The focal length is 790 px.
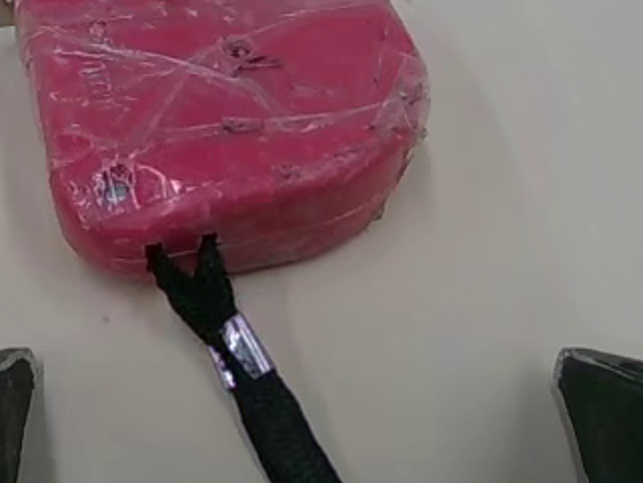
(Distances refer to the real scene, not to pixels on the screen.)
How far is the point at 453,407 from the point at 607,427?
0.060ft

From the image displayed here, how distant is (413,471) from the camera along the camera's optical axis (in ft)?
0.31

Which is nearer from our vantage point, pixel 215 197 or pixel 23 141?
pixel 215 197

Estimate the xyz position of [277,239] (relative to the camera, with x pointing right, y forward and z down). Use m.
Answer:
(-0.006, 0.106, 0.000)

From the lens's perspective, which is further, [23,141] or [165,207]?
[23,141]

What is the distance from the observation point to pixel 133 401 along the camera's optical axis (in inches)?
3.82

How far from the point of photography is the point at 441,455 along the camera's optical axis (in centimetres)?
9.8

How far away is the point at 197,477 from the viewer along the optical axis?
92mm

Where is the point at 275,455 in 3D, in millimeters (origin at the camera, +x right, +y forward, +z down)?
(-6, 94, 26)

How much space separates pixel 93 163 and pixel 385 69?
1.69 inches

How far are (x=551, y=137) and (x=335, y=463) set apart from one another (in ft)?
0.22

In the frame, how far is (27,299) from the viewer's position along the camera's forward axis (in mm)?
103

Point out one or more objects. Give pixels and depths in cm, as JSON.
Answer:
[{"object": "pink tape measure", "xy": [211, 89], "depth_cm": 10.6}]

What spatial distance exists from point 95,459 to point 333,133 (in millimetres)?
51

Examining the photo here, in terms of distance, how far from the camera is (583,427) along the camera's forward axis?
9.9 cm

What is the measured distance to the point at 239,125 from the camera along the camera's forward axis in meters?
0.10

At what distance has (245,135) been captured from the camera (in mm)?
102
